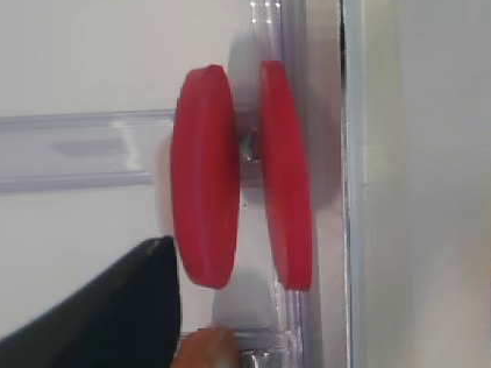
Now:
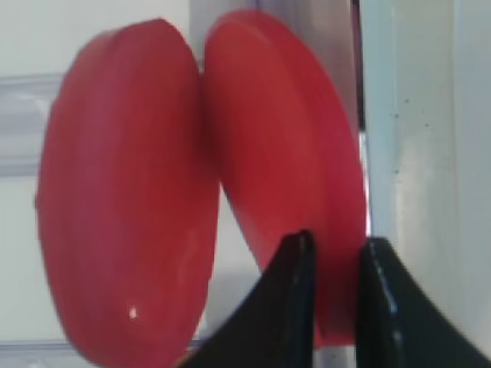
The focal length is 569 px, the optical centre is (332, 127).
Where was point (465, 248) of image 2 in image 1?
[413, 249]
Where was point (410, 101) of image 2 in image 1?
[373, 135]
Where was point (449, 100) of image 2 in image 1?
[400, 135]
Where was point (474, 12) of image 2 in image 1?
[414, 75]
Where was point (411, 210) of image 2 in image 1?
[374, 218]
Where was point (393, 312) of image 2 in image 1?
on the gripper
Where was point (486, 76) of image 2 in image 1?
[424, 118]
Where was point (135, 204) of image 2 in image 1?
[213, 167]
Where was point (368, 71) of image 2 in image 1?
[345, 114]
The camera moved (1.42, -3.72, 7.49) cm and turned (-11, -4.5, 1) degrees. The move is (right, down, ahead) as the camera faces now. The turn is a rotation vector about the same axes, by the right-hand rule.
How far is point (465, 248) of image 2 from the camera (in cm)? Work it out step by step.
Same point in image 1: (413, 249)
Lens distortion: small
With the camera's turn undone = (413, 249) rotated by (11, 4.5, -1) degrees = (458, 137)
Parallax in y = 137 - 248 = -111 px
Pixels from centre = 137 - 127 = 10 px
Depth = (focal length × move down - pixels from centre × move ahead) / parallax = (569 × (-3.72) - 10 × 7.49) / (-111) = (-2116.68 - 74.9) / (-111) = -2191.58 / (-111) = 19.7 cm
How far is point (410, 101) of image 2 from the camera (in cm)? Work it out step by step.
Same point in image 1: (373, 135)
Lens distortion: small
With the camera's turn undone = (373, 135) rotated by (11, 4.5, -1) degrees = (419, 23)
Parallax in y = 23 - 101 = -78 px
Pixels from centre = 23 - 127 = -104 px
Depth = (focal length × move down - pixels from centre × move ahead) / parallax = (569 × (-3.72) - (-104) × 7.49) / (-78) = (-2116.68 - (-778.96)) / (-78) = -1337.72 / (-78) = 17.2 cm
